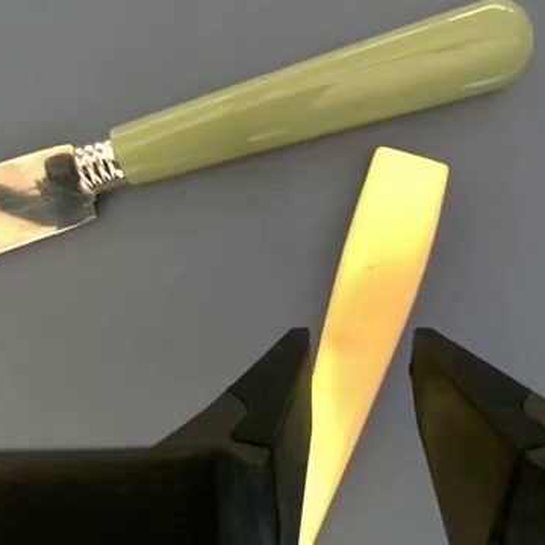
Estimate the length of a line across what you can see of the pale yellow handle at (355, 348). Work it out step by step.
Real size ≈ 1.9 cm
Endpoints: (318, 338), (391, 359)
Size in pixels = √((391 − 318)² + (359 − 338)²) = 76 px
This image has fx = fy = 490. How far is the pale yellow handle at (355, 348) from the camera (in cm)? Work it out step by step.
Depth = focal length × real size / size in pixels = 490 × 1.9 / 76 = 12.2 cm
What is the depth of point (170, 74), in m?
0.112
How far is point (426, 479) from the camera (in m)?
0.139
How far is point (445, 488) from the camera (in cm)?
9.0
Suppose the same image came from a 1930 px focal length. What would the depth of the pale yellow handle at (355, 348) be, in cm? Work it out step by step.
Depth = focal length × real size / size in pixels = 1930 × 1.9 / 76 = 48.2 cm
